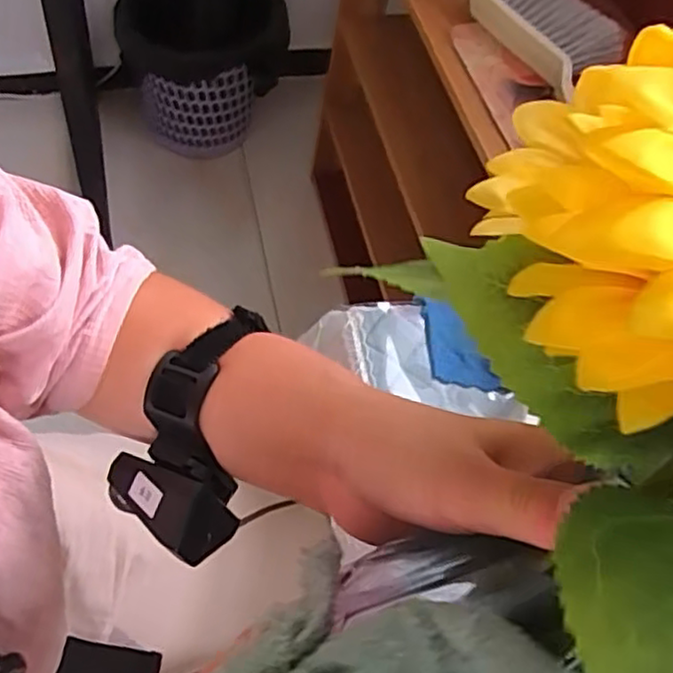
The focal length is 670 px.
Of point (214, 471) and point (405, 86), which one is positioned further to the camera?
point (405, 86)

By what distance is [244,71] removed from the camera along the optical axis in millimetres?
1110

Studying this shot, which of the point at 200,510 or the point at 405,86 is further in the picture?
the point at 405,86

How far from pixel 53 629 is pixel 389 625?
0.227 metres

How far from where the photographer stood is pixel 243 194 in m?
1.376

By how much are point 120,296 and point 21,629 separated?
171 millimetres

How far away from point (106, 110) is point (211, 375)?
4.117 ft

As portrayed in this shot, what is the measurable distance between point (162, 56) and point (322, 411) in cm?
96.7

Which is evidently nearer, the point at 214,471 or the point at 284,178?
the point at 214,471

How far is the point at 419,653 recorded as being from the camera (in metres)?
0.202

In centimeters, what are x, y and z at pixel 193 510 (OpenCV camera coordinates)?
(-6.4, 7.5, 29.3)

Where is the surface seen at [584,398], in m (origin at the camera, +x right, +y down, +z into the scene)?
(0.052, 0.013, 0.154)

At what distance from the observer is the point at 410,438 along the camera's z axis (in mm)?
247

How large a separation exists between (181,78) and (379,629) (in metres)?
1.048

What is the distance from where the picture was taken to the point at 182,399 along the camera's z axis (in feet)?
0.987

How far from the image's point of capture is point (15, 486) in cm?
30.0

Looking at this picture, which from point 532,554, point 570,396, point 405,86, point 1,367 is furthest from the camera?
point 405,86

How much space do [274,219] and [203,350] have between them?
53.19 inches

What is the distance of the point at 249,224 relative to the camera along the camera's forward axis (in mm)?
1385

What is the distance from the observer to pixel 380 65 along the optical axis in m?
0.995

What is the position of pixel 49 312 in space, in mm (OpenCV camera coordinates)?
(-129, -11, 288)

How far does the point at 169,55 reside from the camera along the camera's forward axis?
1.048 meters

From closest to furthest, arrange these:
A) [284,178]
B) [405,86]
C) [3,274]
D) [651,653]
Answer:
1. [651,653]
2. [3,274]
3. [405,86]
4. [284,178]
